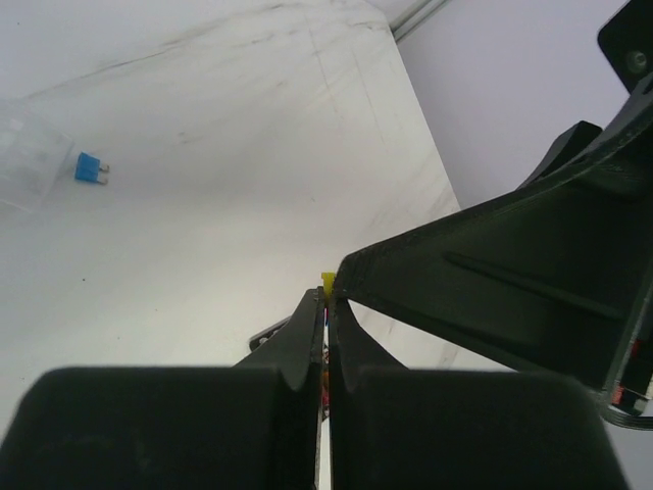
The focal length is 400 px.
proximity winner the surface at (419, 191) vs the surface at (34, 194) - The surface at (34, 194).
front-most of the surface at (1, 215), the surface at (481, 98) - The surface at (1, 215).
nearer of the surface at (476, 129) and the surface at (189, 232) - The surface at (189, 232).
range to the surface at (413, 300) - 13 cm.
